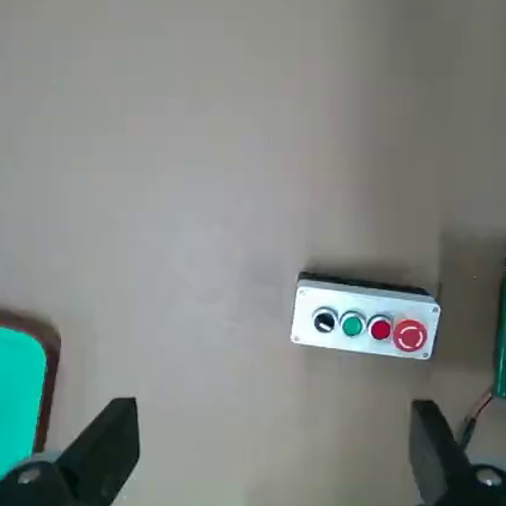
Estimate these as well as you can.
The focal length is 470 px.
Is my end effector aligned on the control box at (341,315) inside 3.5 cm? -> No
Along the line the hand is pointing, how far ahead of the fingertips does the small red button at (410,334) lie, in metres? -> Around 0.375 m
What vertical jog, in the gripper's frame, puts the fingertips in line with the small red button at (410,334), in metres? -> 0.087 m down
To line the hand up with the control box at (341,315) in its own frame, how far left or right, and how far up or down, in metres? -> 0.048 m right, then 0.068 m down
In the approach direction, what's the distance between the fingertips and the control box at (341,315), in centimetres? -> Around 38.8 cm
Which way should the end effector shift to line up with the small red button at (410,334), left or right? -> Right
